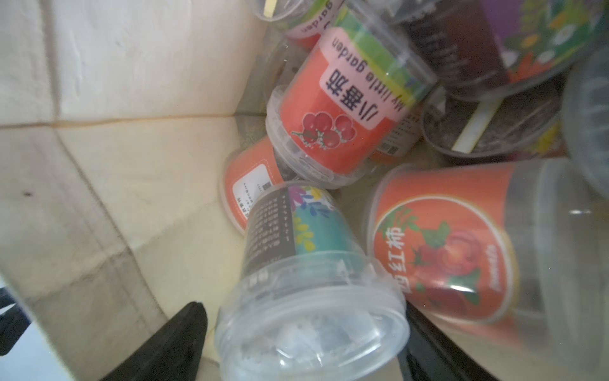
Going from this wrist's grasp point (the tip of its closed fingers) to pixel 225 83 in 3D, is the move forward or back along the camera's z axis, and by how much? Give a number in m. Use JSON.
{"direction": "forward", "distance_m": 0.058}

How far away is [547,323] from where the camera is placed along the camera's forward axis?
0.06m

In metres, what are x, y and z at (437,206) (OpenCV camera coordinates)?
(0.050, 0.006, 0.076)

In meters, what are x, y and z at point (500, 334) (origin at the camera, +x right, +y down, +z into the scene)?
(0.063, 0.042, 0.067)

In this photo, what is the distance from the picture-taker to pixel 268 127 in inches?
4.72

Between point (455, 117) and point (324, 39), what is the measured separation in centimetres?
7.4

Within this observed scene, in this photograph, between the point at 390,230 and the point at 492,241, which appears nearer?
the point at 492,241

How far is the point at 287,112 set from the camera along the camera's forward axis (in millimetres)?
110

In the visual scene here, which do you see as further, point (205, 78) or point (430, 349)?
point (205, 78)

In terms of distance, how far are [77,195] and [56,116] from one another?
0.03 meters

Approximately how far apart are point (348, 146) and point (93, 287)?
11.7 cm

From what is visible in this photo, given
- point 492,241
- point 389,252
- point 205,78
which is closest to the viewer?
point 492,241

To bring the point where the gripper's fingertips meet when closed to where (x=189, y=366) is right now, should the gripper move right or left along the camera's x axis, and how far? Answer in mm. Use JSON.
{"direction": "left", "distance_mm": 43}

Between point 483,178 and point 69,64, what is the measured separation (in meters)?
0.16

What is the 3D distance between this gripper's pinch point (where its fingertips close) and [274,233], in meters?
0.04

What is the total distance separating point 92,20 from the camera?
83 mm

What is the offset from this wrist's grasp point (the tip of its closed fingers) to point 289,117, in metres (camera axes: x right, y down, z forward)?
(-0.005, -0.085, 0.013)

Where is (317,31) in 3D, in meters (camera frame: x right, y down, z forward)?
(0.009, -0.074, 0.106)

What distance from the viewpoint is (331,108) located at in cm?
9.6

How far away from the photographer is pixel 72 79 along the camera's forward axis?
0.281 ft

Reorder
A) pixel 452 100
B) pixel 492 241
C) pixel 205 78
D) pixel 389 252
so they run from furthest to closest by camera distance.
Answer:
pixel 205 78 → pixel 452 100 → pixel 389 252 → pixel 492 241

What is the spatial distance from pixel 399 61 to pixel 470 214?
0.187ft

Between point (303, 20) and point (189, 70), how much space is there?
2.76 inches

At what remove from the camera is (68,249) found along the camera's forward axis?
0.08 metres

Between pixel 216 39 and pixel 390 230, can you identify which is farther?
pixel 216 39

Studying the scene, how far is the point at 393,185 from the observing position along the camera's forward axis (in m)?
0.09

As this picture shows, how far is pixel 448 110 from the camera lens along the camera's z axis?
110 millimetres
